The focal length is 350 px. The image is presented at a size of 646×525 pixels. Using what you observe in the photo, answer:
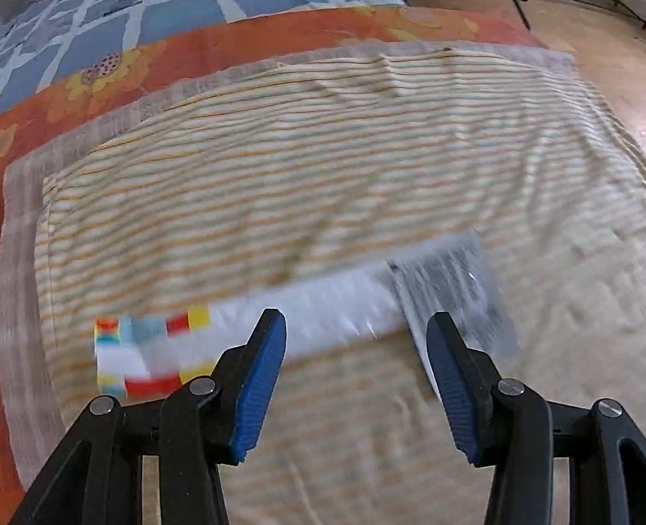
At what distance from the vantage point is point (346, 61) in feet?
0.88

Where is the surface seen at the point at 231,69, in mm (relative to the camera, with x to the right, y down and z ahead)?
(-79, -157, 254)

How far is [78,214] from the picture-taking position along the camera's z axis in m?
0.20

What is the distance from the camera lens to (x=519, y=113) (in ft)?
0.86

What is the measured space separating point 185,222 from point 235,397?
0.494 ft

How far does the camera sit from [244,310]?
165 millimetres

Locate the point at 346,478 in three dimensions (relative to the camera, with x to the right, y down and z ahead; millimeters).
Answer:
(9, 109, 153)

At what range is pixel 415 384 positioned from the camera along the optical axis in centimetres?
17.3

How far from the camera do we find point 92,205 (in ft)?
0.67

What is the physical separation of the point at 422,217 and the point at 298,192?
0.261 feet

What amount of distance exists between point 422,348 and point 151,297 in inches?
6.00

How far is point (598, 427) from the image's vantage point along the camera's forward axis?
0.05m

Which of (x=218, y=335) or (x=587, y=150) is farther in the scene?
(x=587, y=150)

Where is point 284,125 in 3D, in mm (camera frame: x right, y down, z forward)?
(-29, -97, 239)

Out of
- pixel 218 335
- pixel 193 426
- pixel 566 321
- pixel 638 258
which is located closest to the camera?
pixel 193 426

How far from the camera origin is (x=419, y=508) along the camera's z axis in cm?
14.5

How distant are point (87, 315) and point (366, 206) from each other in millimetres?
188

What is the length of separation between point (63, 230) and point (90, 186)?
0.04 metres

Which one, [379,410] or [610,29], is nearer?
[379,410]

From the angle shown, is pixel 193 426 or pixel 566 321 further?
pixel 566 321

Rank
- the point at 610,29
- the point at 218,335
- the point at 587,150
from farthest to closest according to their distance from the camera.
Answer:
the point at 610,29
the point at 587,150
the point at 218,335

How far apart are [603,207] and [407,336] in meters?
0.21

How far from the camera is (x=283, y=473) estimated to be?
0.501 ft
